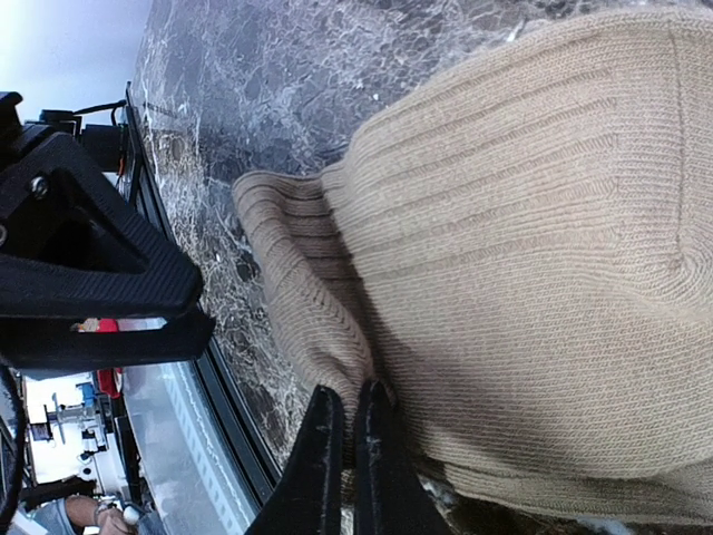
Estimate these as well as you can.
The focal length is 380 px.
Operator: Check whether the distance from the camera to point x=525, y=147 exceeds 4 in. (yes/no)
Robot: No
Operator: At what distance from the camera does point x=404, y=293 appear?
Robot: Around 3.4 in.
Operator: Next: depth of point x=230, y=136 minus depth of point x=107, y=366.
Robot: Around 3.1 in deeper.
Operator: From point x=235, y=327, how far is point x=525, y=147?
Robot: Somewhere around 6.1 in.
Operator: Quick one: depth of point x=235, y=327?
Robot: It's about 7.1 in away.
Operator: I want the one farther from the camera, point x=469, y=311 or point x=238, y=397.
Robot: Point x=238, y=397 is further.
Operator: Give an estimate of the distance between point x=469, y=311 and point x=107, y=366.
Robot: Around 4.1 in.
